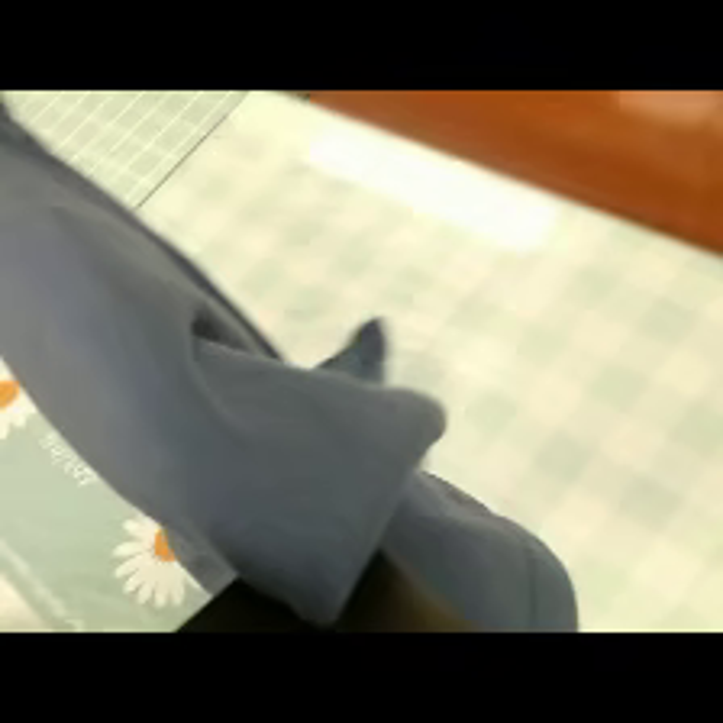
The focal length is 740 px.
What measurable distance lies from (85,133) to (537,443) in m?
0.769

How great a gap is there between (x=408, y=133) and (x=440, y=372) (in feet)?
1.028

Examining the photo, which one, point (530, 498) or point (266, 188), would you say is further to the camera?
point (266, 188)

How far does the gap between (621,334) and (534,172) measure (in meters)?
0.211

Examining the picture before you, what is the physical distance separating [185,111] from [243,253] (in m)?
0.278

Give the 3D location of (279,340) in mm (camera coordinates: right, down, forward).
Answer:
(-36, -63, 766)

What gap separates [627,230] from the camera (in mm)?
687

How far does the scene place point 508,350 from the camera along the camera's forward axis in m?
0.674

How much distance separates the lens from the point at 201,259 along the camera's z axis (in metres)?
0.852

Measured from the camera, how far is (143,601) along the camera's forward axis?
2.227 feet

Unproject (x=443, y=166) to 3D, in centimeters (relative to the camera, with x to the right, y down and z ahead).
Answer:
(14.0, -25.4, 79.6)

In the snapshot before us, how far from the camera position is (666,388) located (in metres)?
0.614

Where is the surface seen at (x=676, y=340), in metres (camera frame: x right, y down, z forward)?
(0.307, -0.052, 0.629)

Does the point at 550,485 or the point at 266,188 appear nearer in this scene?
the point at 550,485

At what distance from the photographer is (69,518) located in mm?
753

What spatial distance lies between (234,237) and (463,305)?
29.2 cm

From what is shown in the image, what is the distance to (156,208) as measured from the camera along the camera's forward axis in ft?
3.008

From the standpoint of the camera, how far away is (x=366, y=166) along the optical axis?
0.833 metres

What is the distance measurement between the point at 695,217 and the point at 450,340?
244 mm

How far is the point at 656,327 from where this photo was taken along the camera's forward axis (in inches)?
25.15

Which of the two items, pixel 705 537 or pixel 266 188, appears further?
pixel 266 188
